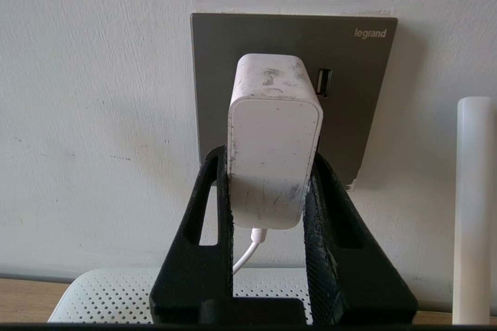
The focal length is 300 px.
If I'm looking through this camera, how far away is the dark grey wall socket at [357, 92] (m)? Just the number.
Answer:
0.15
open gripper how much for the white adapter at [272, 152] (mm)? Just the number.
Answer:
31
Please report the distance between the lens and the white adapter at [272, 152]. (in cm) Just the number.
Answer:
11
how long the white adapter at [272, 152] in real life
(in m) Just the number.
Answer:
0.07
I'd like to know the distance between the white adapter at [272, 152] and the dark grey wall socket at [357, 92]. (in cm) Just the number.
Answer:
7
